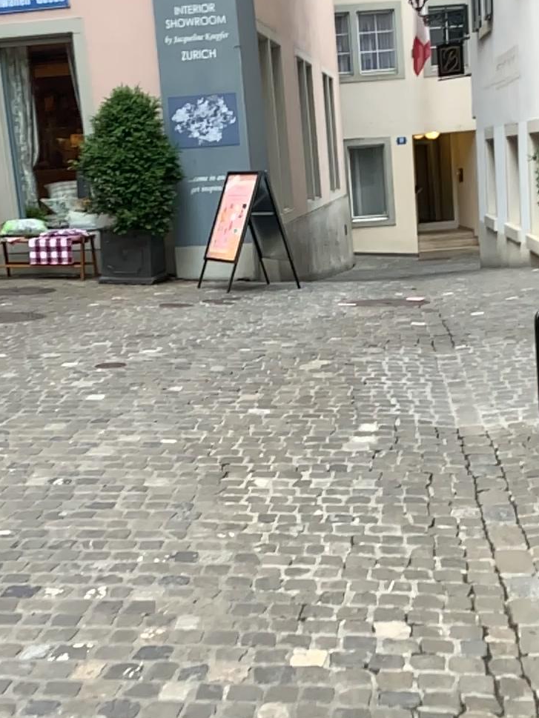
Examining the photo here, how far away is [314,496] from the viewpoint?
458 cm

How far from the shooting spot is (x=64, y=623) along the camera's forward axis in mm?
3522

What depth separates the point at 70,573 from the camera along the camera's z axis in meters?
3.90

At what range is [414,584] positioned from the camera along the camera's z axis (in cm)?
373

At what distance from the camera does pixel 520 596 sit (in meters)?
3.59

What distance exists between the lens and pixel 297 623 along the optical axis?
11.4 ft

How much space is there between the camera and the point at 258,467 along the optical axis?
494cm

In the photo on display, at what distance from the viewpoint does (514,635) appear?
3.35 metres
